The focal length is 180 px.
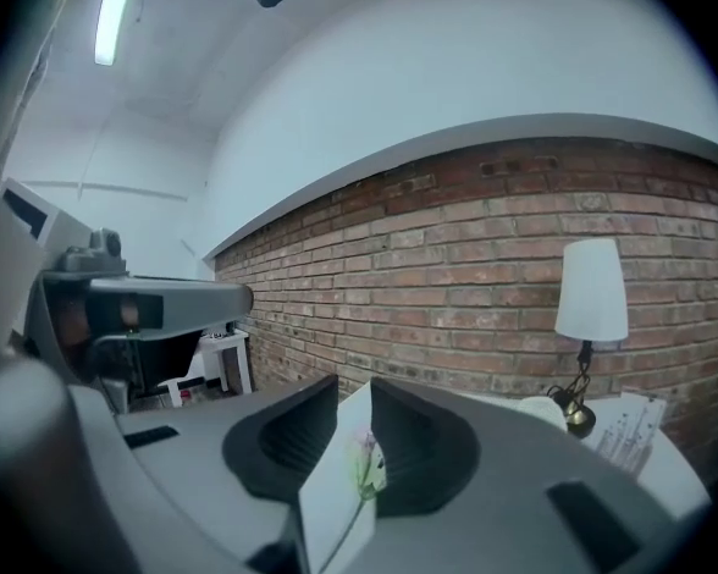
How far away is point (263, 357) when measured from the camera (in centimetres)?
105.0

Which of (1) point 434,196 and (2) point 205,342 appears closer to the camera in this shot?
(1) point 434,196

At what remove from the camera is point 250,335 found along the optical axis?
3.736 ft

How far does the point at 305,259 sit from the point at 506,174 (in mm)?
782

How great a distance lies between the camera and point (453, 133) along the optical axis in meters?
0.349

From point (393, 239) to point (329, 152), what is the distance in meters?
0.364

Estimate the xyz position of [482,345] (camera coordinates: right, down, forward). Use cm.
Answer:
(32.7, 15.2, 42.3)

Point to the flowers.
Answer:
(364, 458)

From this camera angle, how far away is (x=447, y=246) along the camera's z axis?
479 mm

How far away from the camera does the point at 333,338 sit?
2.321ft

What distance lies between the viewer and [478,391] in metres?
0.418

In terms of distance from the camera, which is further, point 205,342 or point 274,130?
point 205,342

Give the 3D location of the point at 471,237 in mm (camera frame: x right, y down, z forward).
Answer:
(300, -133, 441)

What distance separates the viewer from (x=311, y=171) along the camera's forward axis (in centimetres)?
57.4

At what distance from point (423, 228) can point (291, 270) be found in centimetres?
62.7

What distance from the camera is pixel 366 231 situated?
2.043ft

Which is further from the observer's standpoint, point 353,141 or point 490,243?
point 353,141

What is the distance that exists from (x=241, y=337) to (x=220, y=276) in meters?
0.828
